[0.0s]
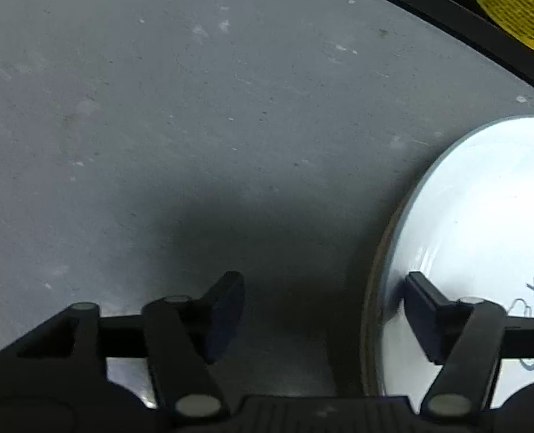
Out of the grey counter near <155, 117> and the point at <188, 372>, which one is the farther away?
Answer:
The grey counter near <155, 117>.
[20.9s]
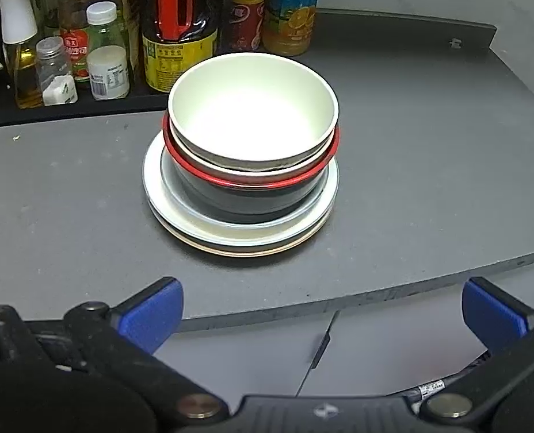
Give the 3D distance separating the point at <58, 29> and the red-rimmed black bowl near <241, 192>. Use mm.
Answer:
Approximately 368 mm.
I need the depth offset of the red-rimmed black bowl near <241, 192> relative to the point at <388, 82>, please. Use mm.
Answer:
Approximately -283 mm.
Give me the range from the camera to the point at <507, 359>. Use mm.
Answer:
Approximately 70 mm.
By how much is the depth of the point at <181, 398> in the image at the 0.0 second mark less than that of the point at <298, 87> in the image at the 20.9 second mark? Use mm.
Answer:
340 mm.
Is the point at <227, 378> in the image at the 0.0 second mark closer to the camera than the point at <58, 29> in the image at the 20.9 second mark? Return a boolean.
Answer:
True
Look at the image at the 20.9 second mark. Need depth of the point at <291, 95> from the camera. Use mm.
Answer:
Approximately 409 mm.
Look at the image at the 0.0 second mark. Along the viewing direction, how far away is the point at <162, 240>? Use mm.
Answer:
Approximately 188 mm.
